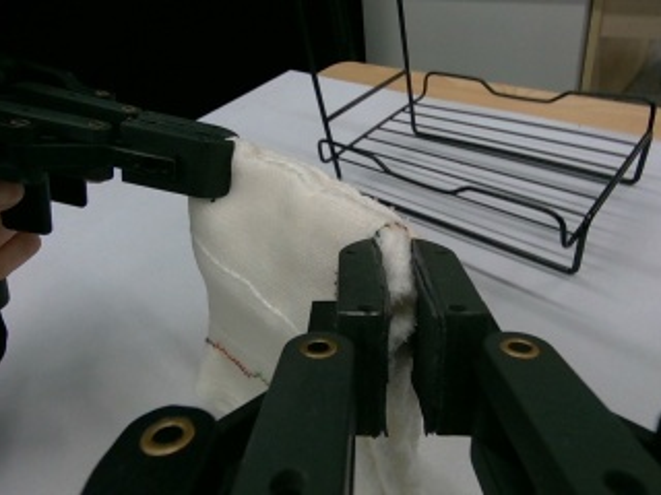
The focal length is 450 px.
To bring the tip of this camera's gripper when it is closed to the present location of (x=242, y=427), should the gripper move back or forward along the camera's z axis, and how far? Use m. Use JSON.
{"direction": "back", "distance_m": 0.047}

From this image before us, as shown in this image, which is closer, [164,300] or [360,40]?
[164,300]

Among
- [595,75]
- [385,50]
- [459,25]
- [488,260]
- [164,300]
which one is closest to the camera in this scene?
[488,260]

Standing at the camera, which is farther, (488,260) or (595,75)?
(595,75)

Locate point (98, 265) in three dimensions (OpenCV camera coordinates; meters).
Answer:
(-0.190, 0.014, 0.377)

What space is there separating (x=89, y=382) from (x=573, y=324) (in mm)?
287

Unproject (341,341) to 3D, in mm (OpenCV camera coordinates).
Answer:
(2, 15, 72)

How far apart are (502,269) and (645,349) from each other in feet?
0.288

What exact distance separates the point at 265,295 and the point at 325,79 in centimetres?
48.0

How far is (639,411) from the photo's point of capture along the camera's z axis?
0.197 meters

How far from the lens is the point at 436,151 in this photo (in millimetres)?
401

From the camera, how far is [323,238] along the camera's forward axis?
6.02 inches

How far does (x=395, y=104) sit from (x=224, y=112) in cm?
22.5

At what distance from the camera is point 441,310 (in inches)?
3.00

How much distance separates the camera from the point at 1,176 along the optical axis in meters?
0.152

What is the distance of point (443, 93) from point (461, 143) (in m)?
0.160

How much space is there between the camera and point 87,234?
16.47 inches

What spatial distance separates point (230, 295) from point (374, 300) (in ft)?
0.381

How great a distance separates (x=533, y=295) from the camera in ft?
0.848

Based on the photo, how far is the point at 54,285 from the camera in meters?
0.369

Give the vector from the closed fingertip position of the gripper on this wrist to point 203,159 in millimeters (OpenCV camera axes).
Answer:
(-62, -39, 57)

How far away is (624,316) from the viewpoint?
9.25 inches

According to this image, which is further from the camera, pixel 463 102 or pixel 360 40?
pixel 360 40

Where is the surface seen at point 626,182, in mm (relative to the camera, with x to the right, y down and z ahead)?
(215, -47, 313)

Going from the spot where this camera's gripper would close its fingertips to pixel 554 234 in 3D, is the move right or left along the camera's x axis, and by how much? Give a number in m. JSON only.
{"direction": "right", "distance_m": 0.136}

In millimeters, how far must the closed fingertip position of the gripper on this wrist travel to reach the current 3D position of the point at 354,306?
35

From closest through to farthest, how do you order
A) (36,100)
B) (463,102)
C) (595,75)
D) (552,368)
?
1. (552,368)
2. (36,100)
3. (463,102)
4. (595,75)
